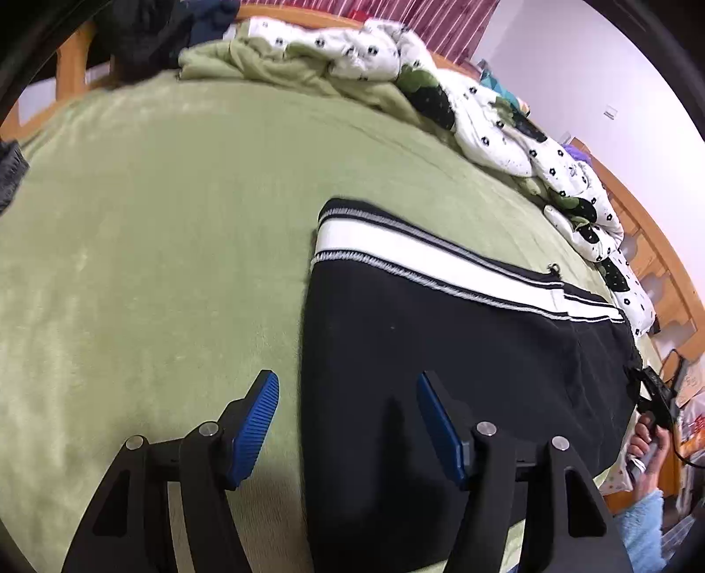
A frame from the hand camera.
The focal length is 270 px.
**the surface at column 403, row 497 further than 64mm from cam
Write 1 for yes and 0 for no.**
1

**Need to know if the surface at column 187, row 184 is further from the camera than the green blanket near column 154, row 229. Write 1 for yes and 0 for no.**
1

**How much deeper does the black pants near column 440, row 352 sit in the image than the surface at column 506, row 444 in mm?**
100mm

